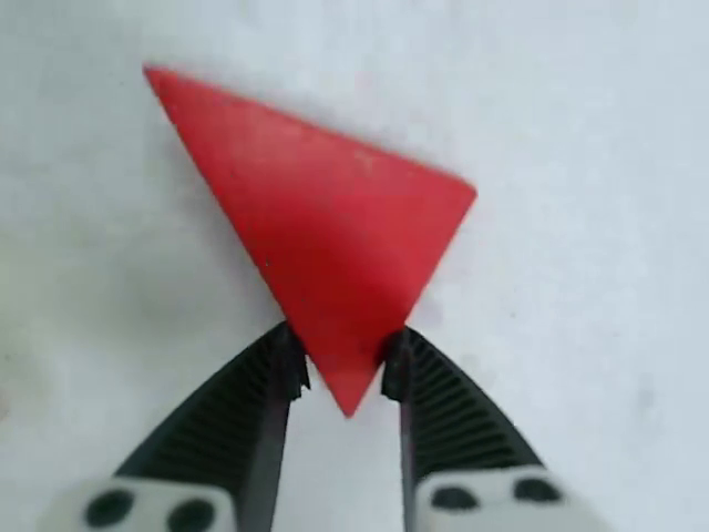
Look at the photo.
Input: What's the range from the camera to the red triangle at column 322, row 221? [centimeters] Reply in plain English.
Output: Roughly 11.0 centimeters.
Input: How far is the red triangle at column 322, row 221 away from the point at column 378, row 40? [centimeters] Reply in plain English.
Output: The distance is about 3.8 centimeters.
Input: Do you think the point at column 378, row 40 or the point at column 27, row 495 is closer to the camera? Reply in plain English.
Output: That's the point at column 378, row 40.
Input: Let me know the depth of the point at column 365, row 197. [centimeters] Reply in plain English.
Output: 10.8 centimeters, roughly.
